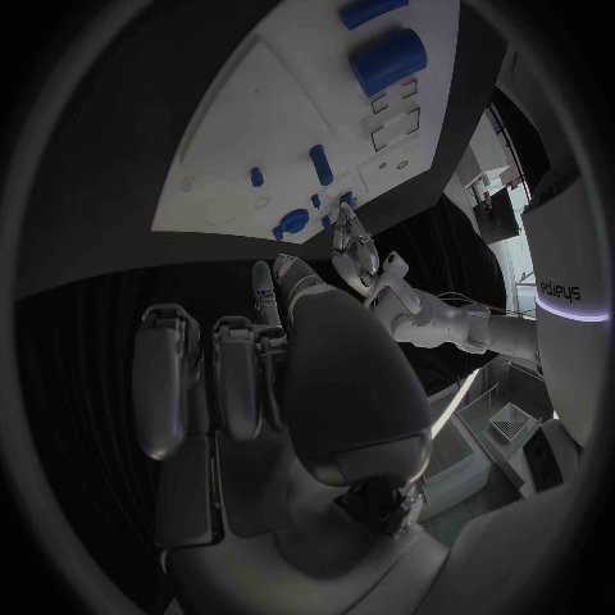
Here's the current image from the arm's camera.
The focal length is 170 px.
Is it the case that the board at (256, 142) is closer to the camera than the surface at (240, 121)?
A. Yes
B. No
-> B.
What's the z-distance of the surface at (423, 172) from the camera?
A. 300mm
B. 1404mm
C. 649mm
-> A.
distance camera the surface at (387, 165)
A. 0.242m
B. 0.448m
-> A.
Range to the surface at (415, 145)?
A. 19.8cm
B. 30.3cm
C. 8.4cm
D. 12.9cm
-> A.
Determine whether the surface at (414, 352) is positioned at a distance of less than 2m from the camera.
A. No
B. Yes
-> B.
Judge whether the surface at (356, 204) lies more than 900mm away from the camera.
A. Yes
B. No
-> B.
